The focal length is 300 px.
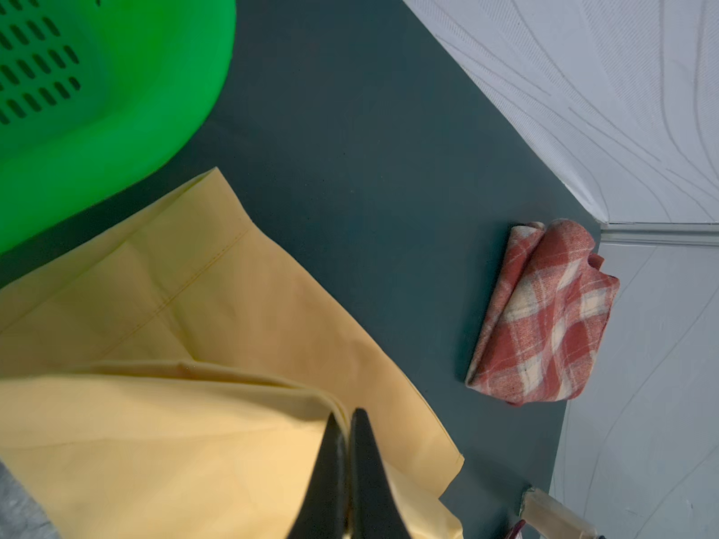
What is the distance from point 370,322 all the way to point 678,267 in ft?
1.927

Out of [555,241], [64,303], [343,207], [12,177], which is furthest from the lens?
[555,241]

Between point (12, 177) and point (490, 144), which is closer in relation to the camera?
point (12, 177)

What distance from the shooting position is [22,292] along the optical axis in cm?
13.3

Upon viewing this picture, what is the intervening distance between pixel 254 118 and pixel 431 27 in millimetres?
195

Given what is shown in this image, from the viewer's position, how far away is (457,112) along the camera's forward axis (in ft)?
1.029

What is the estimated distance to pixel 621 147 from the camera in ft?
1.254

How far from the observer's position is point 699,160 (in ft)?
1.212

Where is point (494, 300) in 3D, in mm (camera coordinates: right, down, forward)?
(161, 34, 373)

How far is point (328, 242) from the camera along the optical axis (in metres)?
0.241

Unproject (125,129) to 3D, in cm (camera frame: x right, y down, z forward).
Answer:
(-6.8, -3.8, 8.3)

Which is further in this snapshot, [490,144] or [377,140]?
[490,144]

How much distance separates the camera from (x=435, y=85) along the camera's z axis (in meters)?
0.292

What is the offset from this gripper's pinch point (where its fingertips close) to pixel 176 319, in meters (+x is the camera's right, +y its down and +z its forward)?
(-0.100, -0.021, 0.075)

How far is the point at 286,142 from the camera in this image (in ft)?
0.698

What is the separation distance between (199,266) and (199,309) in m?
0.024

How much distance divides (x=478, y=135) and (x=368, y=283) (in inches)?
8.14

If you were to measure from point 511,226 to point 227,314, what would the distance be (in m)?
0.355

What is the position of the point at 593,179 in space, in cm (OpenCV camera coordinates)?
(35.3, -12.8, 47.2)

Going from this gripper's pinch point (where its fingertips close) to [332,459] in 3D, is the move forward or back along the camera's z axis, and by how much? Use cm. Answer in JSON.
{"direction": "back", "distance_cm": 2.2}

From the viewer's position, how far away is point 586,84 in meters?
0.305

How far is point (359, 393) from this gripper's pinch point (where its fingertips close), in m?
0.141

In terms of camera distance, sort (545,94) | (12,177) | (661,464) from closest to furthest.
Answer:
(12,177) < (545,94) < (661,464)

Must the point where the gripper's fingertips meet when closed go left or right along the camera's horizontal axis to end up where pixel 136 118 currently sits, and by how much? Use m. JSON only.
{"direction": "left", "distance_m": 0.060}

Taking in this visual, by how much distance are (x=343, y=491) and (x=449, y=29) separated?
0.340 m

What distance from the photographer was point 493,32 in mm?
274

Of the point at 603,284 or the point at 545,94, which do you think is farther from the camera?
the point at 603,284
